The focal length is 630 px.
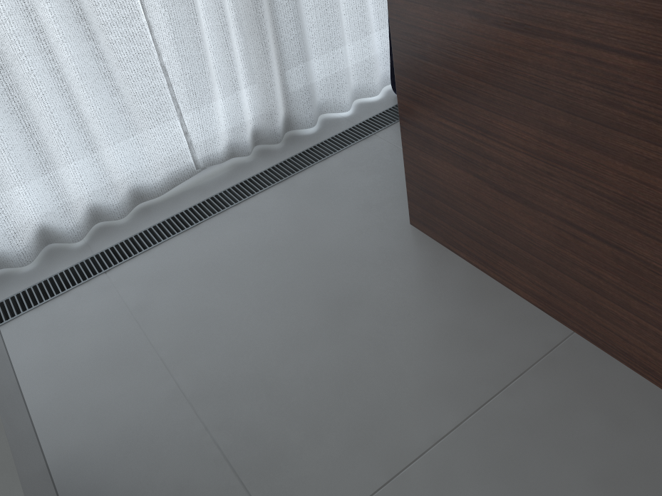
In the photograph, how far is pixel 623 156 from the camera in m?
1.12

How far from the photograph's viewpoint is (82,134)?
1.90 m

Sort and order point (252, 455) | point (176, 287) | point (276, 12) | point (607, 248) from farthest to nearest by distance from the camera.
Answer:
point (276, 12)
point (176, 287)
point (252, 455)
point (607, 248)

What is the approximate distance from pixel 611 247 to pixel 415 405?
20.9 inches

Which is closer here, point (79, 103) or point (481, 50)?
point (481, 50)

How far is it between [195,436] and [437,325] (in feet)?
2.04

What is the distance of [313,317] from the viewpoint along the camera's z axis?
166 cm

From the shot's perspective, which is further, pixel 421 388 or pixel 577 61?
pixel 421 388

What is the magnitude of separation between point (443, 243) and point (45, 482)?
3.79 ft

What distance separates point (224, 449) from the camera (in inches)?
55.2

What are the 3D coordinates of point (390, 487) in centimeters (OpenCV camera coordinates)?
(12, 47, 128)

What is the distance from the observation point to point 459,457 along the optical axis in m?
1.31

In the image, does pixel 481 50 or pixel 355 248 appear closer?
pixel 481 50

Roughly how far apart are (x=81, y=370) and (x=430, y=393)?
884mm

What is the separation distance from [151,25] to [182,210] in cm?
61

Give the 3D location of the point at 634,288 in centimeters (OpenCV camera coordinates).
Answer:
(60, 8, 126)

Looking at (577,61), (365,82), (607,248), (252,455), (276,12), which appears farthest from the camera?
(365,82)

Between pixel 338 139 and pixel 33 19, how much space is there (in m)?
1.09

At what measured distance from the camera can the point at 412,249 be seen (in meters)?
1.80

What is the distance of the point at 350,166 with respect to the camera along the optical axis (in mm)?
2169

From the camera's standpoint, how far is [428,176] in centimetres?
167

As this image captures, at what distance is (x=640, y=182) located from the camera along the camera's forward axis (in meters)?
1.12

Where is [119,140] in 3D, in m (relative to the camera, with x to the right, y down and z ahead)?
(-0.68, -0.35, 2.00)
